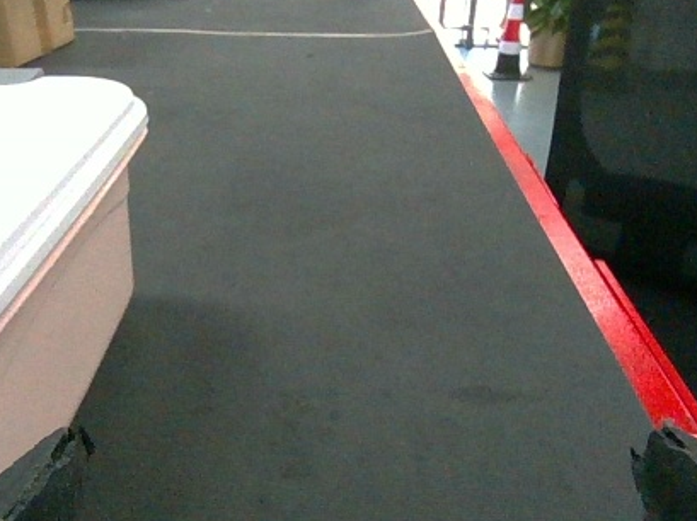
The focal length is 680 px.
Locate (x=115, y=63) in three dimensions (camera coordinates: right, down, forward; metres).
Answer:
(-0.411, -0.345, 1.188)

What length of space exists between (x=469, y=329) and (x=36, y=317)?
311 millimetres

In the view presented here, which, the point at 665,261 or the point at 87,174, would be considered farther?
the point at 665,261

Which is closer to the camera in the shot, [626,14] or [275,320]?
[275,320]

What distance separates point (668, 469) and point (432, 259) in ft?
1.703

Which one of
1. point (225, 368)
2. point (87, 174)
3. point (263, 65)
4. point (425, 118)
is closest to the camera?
point (87, 174)

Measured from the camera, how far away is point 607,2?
127.5 cm

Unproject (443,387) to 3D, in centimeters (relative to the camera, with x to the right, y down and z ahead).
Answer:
(6.2, 8.4, 45.3)

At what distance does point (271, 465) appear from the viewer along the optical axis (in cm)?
38.1

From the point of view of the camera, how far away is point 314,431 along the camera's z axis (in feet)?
1.337

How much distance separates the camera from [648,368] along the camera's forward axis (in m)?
0.475

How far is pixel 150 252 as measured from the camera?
0.599 meters

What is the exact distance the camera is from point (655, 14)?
48.57 inches

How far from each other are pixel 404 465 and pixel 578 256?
1.035 feet

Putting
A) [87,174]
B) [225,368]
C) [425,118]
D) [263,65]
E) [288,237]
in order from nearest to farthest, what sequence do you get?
[87,174]
[225,368]
[288,237]
[425,118]
[263,65]

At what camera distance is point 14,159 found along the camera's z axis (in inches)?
13.48

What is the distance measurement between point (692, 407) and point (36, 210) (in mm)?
391

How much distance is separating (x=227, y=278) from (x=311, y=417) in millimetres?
186

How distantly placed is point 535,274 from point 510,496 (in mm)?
262

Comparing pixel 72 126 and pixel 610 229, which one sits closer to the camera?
pixel 72 126

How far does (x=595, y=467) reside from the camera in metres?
0.395

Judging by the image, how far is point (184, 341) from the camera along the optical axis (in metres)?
0.483

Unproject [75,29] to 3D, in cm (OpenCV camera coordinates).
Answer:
(-59.2, -50.1, 146.2)
